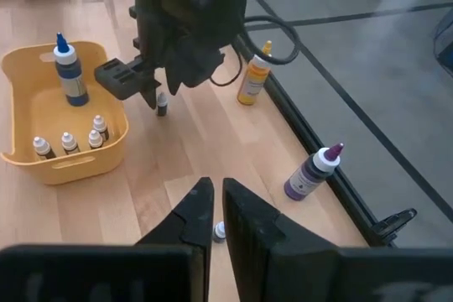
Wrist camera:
<question>Measuring each object's horizontal distance from the right edge of the image, which is farther, the purple bottle at (x=317, y=169) or the taller blue bottle at (x=67, y=62)?</question>
<answer>the taller blue bottle</answer>
<question>Measuring the gap starting at the gripper and ending at the taller blue bottle at (x=67, y=62), which direction would the ruler point, from the camera's view, left or right?</question>
<answer>left</answer>
<question>Zoomed in at the top of this image and scrolling down, which of the purple bottle at (x=317, y=169) or the taller blue bottle at (x=67, y=62) comes into view first?</question>
<answer>the taller blue bottle</answer>
